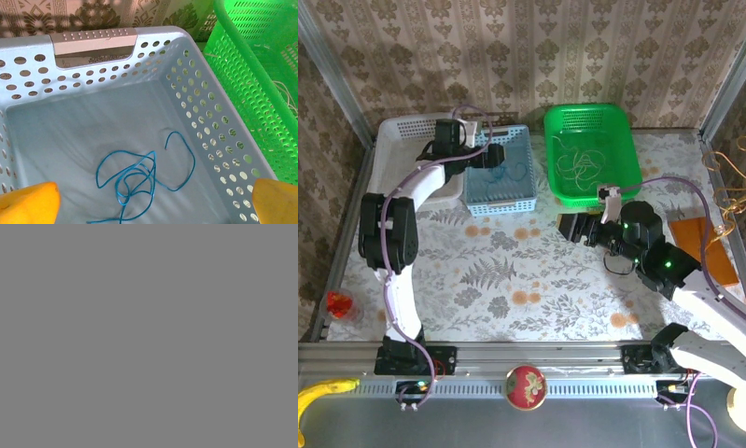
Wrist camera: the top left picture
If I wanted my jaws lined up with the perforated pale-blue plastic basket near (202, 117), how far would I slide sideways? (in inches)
2 in right

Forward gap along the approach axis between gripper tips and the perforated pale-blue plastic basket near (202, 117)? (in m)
0.14 m

